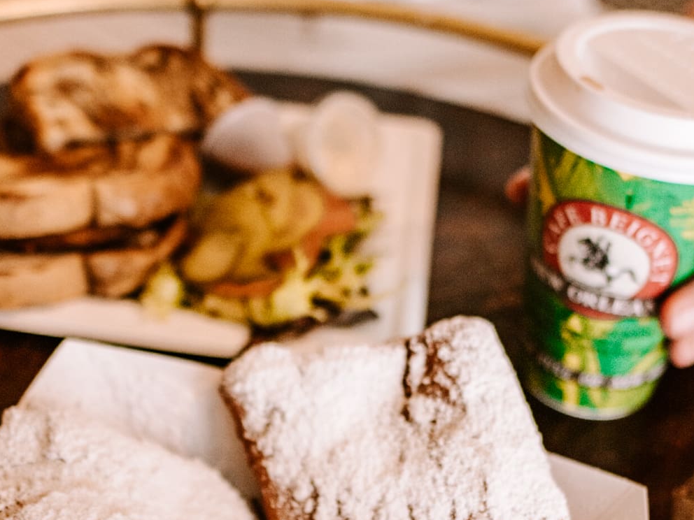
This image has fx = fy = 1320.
Question: Which has the larger distance to the camera, the green paper coffee cup near column 635, row 191 or the toasted bread slice near column 68, row 188?
Answer: The toasted bread slice.

Question: Which one is more distant from the lens: the white plastic cup lid near column 662, row 100 or the shredded lettuce near column 294, row 293?
Answer: The shredded lettuce.

Question: i need the depth for the sandwich near column 76, row 179
(Unit: cm)
Answer: Approximately 51.4 centimetres.

